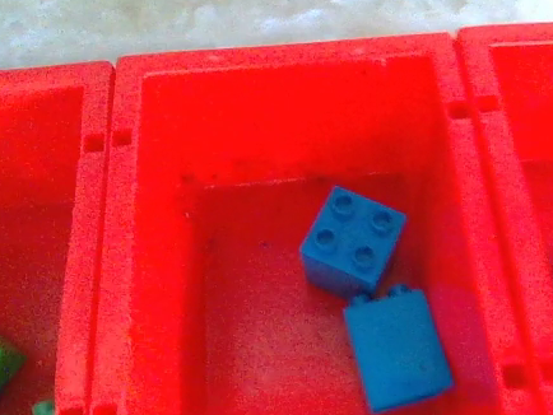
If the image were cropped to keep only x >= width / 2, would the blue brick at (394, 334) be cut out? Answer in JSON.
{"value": "no"}
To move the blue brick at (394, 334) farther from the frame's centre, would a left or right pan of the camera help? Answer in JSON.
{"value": "left"}
